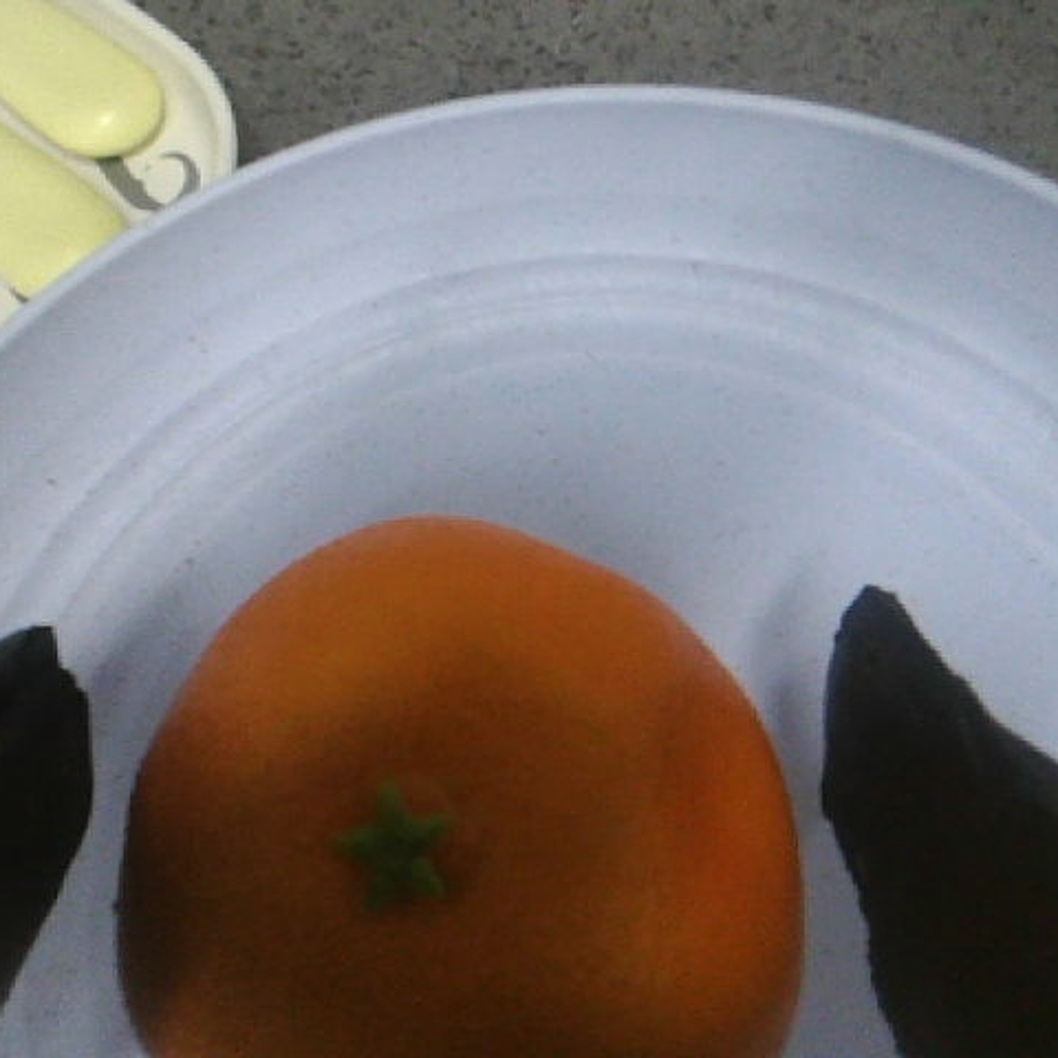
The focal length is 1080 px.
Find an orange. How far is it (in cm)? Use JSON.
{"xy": [461, 810], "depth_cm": 9.7}
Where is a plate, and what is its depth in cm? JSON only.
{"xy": [774, 353], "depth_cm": 17.1}
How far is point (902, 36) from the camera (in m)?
0.205
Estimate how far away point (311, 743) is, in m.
0.101
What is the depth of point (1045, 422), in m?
0.161
